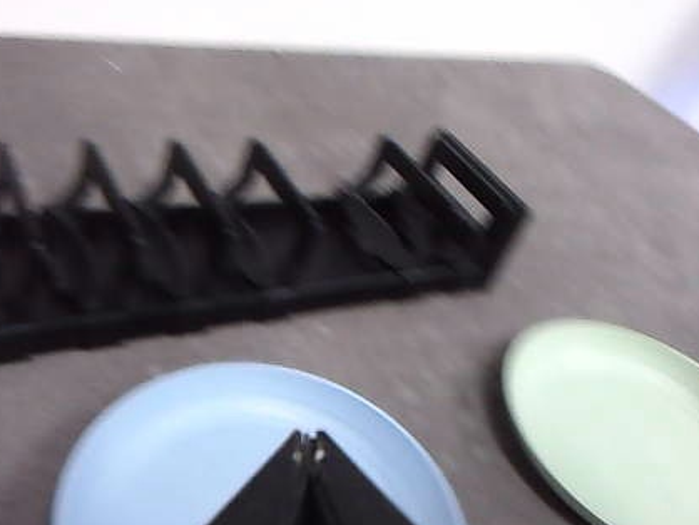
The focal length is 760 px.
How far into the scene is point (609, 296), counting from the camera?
In camera coordinates, point (609, 296) has a depth of 65.2 cm.

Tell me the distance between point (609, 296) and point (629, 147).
The distance of point (609, 296) from point (629, 147) is about 34.1 cm.

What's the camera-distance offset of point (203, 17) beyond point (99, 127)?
The extra depth of point (203, 17) over point (99, 127) is 18.1 cm.

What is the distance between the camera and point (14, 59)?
The distance between the lens and point (14, 59) is 67.0 cm.

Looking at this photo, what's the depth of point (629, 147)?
Point (629, 147) lies at roughly 92.9 cm from the camera.

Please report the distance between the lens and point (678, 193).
The z-distance from the camera to point (678, 193) is 86.0 cm.

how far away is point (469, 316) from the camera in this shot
From the viewpoint of this photo, point (469, 316) is 57.1 cm away.

